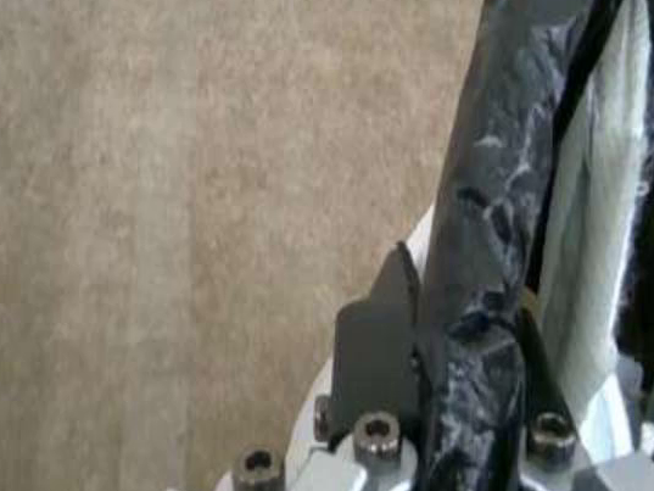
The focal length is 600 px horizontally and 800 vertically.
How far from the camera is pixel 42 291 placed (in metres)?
0.516

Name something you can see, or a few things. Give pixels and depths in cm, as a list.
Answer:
- black liner [475,222]: 10.8 cm

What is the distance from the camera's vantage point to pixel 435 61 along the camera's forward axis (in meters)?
0.690

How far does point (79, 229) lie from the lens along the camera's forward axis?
21.51 inches

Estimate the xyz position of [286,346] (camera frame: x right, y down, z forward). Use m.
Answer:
(-0.033, 0.065, 0.512)

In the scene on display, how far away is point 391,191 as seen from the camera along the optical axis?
59.7cm

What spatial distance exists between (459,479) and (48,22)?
673 mm

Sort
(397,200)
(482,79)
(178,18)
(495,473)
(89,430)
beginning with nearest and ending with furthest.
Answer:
(495,473)
(482,79)
(89,430)
(397,200)
(178,18)

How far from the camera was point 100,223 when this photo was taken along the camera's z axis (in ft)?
1.807

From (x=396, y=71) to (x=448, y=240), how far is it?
1.927 feet

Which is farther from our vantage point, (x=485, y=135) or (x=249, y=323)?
(x=249, y=323)

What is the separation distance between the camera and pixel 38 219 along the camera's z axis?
0.547 meters

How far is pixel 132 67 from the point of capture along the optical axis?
639 millimetres

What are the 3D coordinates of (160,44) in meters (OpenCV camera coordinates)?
(-0.175, -0.159, 0.657)

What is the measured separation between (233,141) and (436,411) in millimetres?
529

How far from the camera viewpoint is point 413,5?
0.727m

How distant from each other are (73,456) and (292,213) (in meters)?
0.243

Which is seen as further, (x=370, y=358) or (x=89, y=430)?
(x=89, y=430)
